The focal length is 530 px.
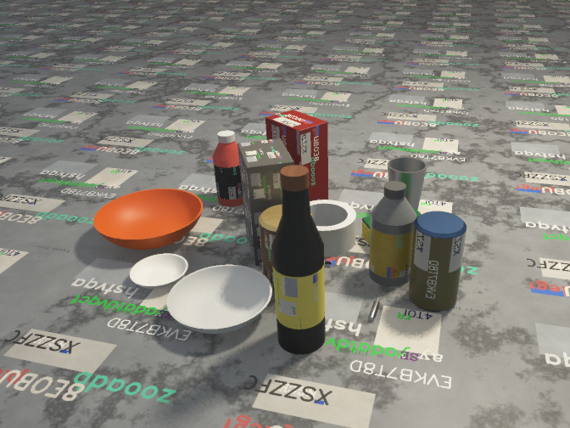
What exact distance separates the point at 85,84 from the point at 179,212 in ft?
3.494

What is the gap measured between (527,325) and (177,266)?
500mm

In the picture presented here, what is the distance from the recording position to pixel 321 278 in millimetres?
607

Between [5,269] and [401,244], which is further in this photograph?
[5,269]

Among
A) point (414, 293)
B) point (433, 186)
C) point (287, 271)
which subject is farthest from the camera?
point (433, 186)

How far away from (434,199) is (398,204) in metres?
0.303

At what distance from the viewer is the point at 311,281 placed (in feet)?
1.959

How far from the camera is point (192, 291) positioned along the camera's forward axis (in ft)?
2.445

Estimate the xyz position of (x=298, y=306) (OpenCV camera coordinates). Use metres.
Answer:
(0.015, 0.107, 0.610)

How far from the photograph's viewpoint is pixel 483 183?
1030mm

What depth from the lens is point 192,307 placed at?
0.728m

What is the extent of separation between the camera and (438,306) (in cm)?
69.1

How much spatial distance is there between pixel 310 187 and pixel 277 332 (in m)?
0.320

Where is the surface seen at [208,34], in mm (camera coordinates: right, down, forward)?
(-361, -847, 2532)

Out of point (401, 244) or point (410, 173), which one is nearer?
point (401, 244)

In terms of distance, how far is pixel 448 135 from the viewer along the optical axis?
126.3cm

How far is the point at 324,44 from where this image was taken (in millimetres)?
2245
